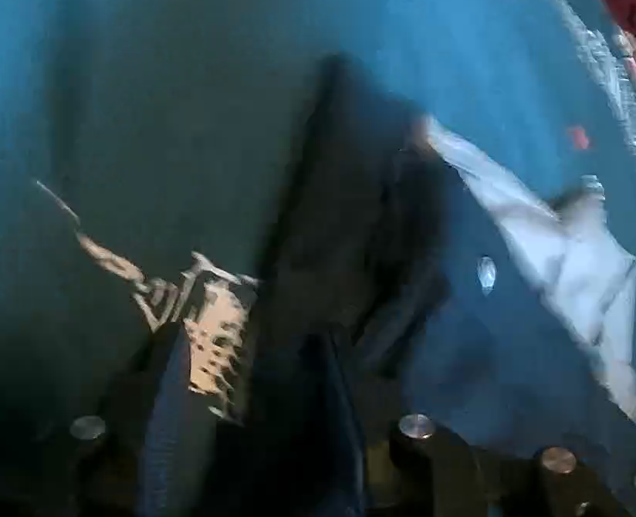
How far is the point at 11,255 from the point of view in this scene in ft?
0.290

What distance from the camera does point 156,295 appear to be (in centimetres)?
11.3

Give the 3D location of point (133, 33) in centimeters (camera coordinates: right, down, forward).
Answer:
(-5.2, -6.4, 11.8)

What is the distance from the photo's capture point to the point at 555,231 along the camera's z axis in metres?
0.257

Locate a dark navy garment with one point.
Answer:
[451, 338]

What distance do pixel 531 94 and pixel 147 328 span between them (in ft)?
1.039

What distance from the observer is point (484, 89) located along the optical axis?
0.257 m

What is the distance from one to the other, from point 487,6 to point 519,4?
9.7 centimetres

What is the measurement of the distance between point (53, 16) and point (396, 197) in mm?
120

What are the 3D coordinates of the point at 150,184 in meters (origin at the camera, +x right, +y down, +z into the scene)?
(-0.043, -0.019, 0.116)

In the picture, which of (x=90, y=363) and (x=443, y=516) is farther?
(x=90, y=363)

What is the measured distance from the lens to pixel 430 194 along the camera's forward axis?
0.516 ft

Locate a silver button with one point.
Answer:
[486, 274]

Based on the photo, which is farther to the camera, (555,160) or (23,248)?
(555,160)

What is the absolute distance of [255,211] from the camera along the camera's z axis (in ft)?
0.451

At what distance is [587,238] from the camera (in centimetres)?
28.6

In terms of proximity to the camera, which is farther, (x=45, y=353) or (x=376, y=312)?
(x=376, y=312)

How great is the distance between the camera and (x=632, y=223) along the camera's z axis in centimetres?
45.6

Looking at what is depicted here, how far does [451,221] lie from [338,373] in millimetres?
81
